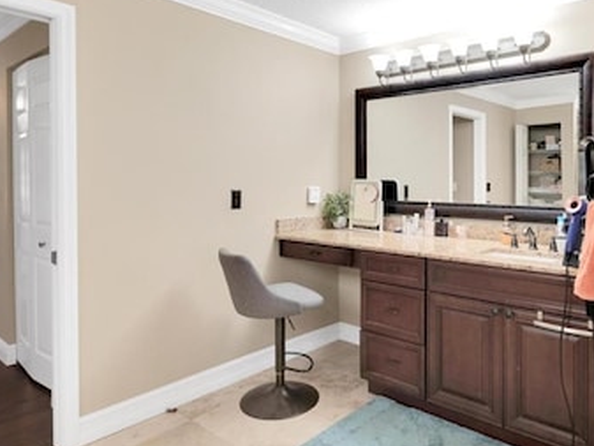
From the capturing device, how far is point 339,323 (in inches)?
147

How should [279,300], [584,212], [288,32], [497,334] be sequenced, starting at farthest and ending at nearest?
[288,32] > [279,300] > [497,334] > [584,212]

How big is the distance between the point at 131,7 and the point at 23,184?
1.51 meters

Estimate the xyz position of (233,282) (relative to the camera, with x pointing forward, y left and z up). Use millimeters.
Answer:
(2560, 312, -307)

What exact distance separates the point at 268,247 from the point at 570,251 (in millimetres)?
2000

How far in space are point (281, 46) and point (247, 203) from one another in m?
1.13

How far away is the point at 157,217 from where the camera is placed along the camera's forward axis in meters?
2.69

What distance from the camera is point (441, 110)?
2.96 metres

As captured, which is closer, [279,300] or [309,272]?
[279,300]

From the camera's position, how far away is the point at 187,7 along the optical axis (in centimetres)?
267

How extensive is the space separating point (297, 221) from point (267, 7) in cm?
147

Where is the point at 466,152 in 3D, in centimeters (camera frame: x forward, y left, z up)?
(284, -113, 47)

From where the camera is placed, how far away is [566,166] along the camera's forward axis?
7.67 feet

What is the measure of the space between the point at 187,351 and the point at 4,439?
2.89 feet

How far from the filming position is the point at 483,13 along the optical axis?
2.60m

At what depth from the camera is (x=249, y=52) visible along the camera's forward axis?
9.80ft

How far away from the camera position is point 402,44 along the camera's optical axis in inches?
122

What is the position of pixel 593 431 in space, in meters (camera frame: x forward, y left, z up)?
(1.79, -1.24, -0.87)

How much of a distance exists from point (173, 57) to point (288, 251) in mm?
1434

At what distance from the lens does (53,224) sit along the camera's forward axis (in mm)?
2422

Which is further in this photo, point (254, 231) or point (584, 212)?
point (254, 231)

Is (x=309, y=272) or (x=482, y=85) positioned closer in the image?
(x=482, y=85)

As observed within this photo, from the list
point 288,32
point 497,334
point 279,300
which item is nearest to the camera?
point 497,334
